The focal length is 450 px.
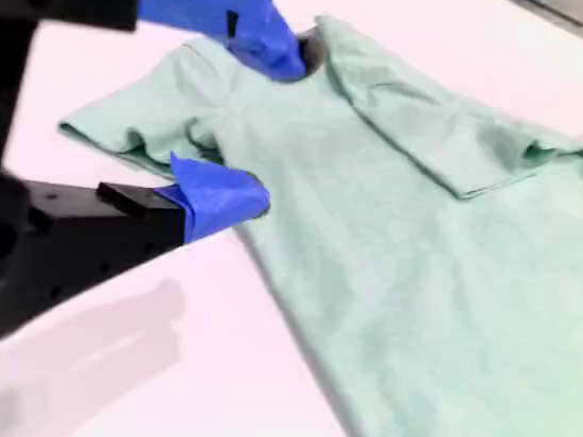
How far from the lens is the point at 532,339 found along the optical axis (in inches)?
7.00

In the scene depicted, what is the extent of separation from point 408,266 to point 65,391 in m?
0.130

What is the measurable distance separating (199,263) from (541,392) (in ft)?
0.435

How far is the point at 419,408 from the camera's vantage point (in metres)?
0.150

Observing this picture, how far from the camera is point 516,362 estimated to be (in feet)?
0.555

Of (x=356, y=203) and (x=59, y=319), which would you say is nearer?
(x=59, y=319)

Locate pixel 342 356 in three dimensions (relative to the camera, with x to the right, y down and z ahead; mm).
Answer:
(18, 52, 160)

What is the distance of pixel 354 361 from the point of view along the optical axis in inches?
6.26

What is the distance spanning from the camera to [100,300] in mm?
159

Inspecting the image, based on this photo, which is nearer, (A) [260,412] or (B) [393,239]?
(A) [260,412]

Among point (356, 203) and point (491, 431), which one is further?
point (356, 203)

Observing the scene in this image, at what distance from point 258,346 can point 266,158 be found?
0.360 feet

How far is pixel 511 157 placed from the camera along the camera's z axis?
0.865ft

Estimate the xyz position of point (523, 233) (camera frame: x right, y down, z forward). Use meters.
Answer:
(0.114, 0.008, 0.222)

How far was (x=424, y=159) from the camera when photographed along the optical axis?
0.828 ft

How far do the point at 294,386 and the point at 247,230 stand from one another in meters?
0.072

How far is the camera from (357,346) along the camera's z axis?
16.3cm

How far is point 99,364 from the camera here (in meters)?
0.145

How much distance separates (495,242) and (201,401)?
15.1 cm

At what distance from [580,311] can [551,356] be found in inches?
1.31

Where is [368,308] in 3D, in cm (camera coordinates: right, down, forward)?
(2.9, 3.8, 17.5)
